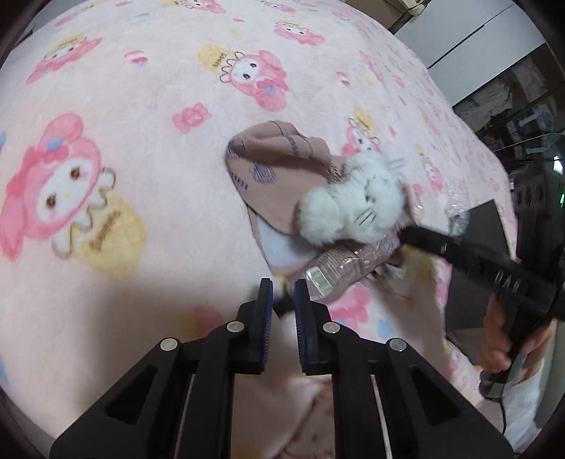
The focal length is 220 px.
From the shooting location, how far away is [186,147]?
0.405 feet

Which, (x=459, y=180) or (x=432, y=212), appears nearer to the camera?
(x=432, y=212)

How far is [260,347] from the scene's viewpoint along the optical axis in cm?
6.6

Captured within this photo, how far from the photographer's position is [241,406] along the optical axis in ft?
0.307

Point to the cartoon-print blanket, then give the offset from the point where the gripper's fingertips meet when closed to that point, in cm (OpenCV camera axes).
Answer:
[141,88], offset (-10.1, -13.8, -2.3)

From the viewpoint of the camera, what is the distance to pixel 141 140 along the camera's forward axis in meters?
0.107

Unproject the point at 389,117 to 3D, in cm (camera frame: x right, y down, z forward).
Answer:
(15.8, -16.4, 25.7)

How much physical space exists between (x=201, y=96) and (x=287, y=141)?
79 mm

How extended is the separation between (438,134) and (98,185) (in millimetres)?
585

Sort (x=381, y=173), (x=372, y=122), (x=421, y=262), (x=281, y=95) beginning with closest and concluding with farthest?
1. (x=381, y=173)
2. (x=281, y=95)
3. (x=421, y=262)
4. (x=372, y=122)

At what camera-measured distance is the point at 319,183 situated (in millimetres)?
138

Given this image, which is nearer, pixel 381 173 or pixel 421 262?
pixel 381 173

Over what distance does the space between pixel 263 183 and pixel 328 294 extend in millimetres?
75

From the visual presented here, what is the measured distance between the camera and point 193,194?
121 millimetres

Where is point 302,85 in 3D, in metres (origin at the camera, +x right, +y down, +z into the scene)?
(0.022, -0.145, 0.182)

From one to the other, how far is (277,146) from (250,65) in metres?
0.113

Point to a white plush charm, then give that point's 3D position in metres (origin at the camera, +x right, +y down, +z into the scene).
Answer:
[353, 208], at (0.040, -0.012, 0.115)

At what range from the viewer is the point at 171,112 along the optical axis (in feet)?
0.392

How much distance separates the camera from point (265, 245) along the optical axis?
0.128 metres

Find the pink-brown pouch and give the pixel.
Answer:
[282,180]
